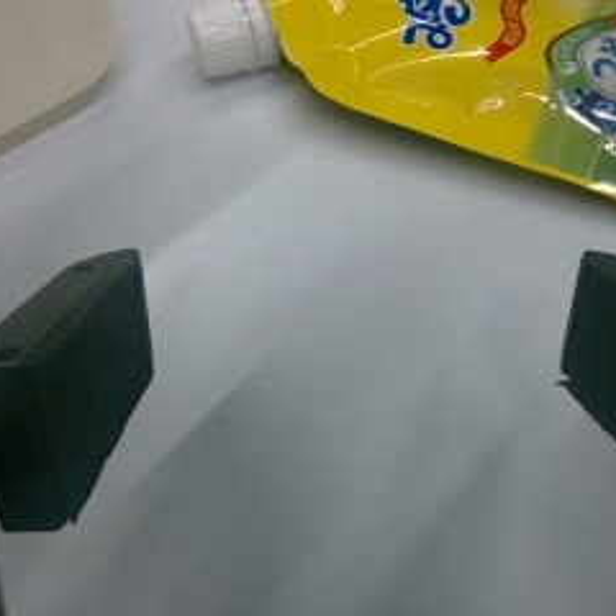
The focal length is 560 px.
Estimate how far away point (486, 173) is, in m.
0.150
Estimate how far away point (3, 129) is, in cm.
14.1
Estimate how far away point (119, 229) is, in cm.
13.8
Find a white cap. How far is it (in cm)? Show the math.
Location: (234, 37)
Opposite edges: (194, 42), (269, 28)
Span in the image = √((269 − 194)² + (42 − 28)²) = 76 px
Physical span ≈ 2.2 cm
Distance from the camera = focal length × physical span / span in the image = 560 × 2.2 / 76 = 16.2 cm
